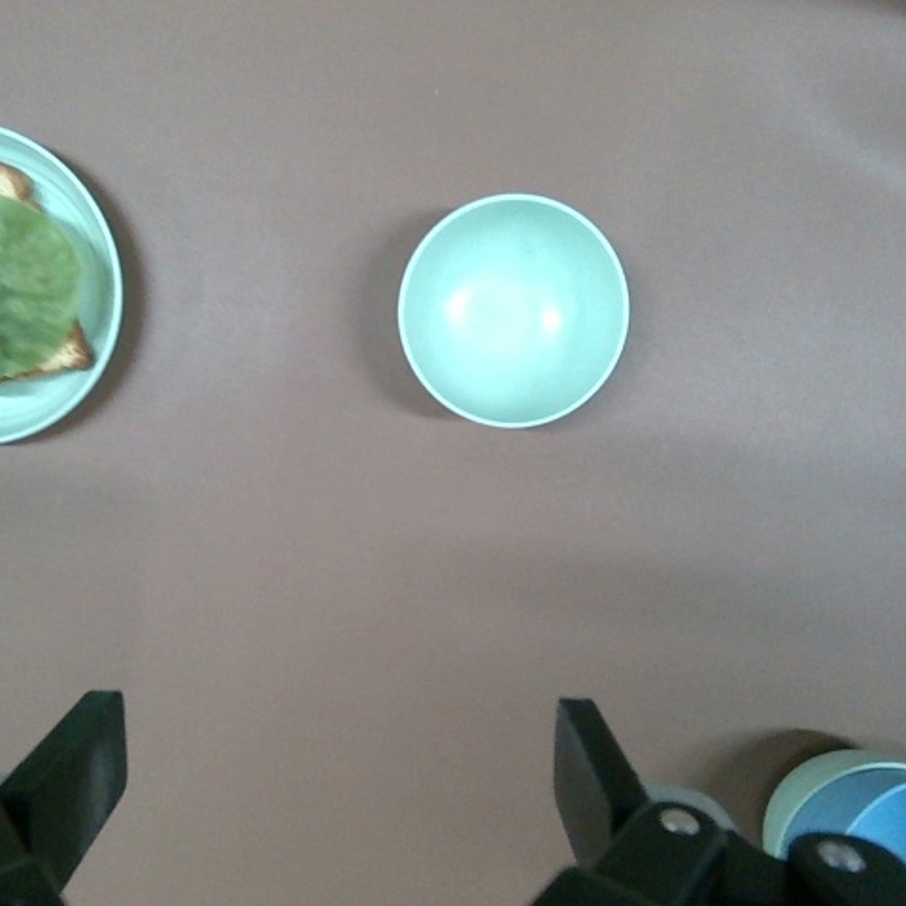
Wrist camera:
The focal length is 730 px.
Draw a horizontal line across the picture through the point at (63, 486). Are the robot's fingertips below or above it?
Below
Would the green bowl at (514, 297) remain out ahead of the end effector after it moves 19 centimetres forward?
Yes
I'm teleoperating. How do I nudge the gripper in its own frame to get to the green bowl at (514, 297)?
9.1 centimetres right / 14.0 centimetres up / 31.8 centimetres forward
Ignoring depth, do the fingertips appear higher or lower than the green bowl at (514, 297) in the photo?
Lower
